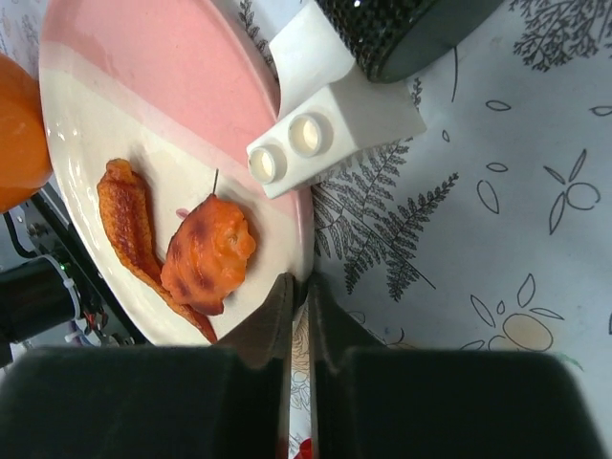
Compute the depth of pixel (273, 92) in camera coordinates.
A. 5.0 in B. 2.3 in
A. 5.0 in
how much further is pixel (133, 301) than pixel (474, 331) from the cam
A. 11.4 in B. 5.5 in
B. 5.5 in
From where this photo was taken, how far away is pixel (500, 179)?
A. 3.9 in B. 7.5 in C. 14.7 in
A. 3.9 in
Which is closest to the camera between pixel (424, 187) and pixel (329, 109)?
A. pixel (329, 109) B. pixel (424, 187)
A. pixel (329, 109)
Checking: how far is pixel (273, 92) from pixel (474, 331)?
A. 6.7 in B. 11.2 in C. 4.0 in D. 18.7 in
C. 4.0 in
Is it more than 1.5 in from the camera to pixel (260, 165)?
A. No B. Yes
B. Yes
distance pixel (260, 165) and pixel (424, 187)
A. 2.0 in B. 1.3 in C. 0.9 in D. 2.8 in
A. 2.0 in
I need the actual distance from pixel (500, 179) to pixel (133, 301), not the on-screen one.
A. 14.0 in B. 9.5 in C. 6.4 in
B. 9.5 in
